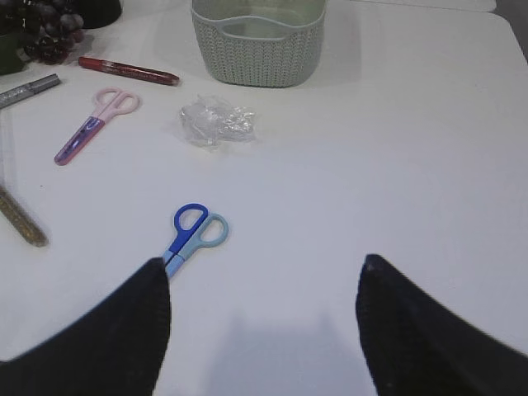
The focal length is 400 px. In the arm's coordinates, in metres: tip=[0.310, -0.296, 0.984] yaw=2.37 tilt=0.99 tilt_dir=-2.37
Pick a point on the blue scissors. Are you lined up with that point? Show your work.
Blue scissors: pixel (195, 231)
Spot straight below the gripper: (245, 371)
Offset right in the image ~ -0.047 m
Offset up in the image ~ 0.119 m
Image right, in the arm's axes = (cos(yaw), sin(yaw)) = (cos(2.37), sin(2.37)) = (-0.717, 0.697)
Image up, in the arm's axes = (-sin(yaw), cos(yaw)) = (-0.697, -0.717)
Move = offset right * image right + offset up * image up = -0.047 * (-0.717, 0.697) + 0.119 * (-0.697, -0.717) = (-0.049, -0.118) m
New position = tip + move = (0.310, -0.296) + (-0.049, -0.118) = (0.261, -0.414) m
Length of the move = sqrt((-0.049)**2 + (-0.118)**2) = 0.128 m
Lined up (within 0.02 m)? 0.128 >= 0.02, so no
